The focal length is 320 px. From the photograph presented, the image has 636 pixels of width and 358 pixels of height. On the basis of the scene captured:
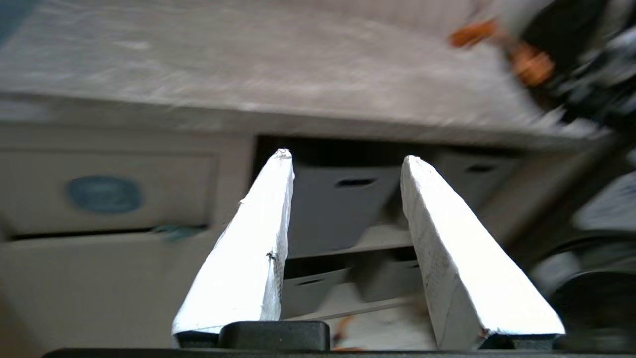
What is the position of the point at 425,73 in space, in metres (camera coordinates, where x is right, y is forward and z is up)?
(0.235, 0.709, 0.241)

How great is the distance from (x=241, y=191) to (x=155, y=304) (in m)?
0.377

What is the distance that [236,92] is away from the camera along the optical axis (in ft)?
1.468

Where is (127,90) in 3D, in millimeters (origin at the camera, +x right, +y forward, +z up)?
(-228, 390, 112)

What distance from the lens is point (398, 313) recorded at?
4.100 ft

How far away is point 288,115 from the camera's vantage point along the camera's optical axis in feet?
1.446

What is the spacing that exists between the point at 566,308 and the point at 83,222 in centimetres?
103.1

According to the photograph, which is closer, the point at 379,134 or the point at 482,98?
the point at 379,134

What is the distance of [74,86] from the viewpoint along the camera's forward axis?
37.0 centimetres

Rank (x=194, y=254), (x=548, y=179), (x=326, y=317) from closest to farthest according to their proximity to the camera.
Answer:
(x=194, y=254) → (x=548, y=179) → (x=326, y=317)

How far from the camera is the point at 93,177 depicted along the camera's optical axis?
44.5cm

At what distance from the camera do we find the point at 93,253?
549 mm

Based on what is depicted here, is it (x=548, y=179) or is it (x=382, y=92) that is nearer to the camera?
(x=382, y=92)

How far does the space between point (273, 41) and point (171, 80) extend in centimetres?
27.6

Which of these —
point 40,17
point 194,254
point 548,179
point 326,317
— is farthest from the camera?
point 326,317

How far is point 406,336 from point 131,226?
103.9cm

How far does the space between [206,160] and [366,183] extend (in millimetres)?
291

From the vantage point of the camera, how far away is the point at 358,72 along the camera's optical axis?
0.620 meters

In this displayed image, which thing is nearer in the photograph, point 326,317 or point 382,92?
point 382,92

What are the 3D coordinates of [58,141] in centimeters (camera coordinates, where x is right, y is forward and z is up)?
(-31.0, 38.8, 5.1)

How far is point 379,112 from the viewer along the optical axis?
511 millimetres

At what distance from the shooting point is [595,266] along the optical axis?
70.6 cm

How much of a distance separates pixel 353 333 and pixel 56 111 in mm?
1101
